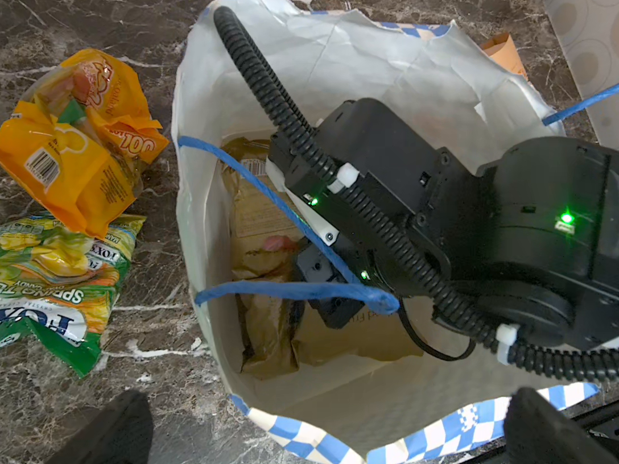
To bring the tool in line with the yellow mango packet at 78,143, nudge it left.
The lateral correction needed for the green packet at 52,285 is to the left.
